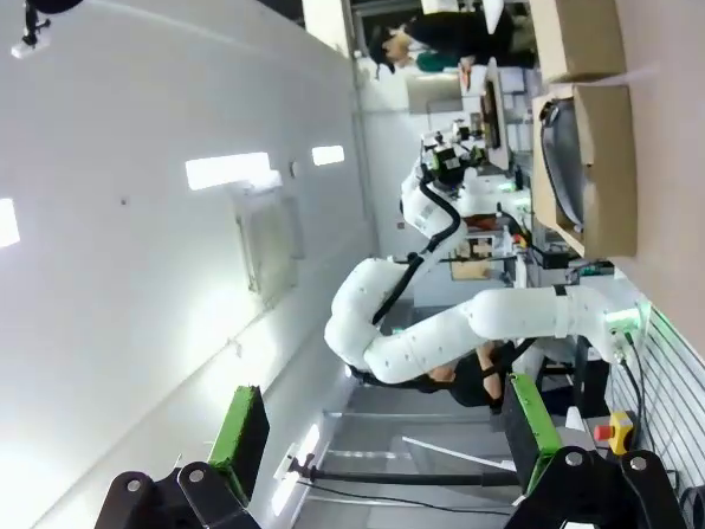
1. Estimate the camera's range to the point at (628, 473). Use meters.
0.08 m.
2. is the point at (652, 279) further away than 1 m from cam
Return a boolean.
False
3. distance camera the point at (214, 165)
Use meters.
2.64 m.
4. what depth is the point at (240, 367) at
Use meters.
2.81 m.
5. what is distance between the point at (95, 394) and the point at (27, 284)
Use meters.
0.58 m.
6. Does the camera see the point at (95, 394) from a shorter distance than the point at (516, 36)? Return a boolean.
True
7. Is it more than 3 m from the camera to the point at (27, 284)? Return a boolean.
False
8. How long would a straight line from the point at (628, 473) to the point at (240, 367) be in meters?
2.93 m.
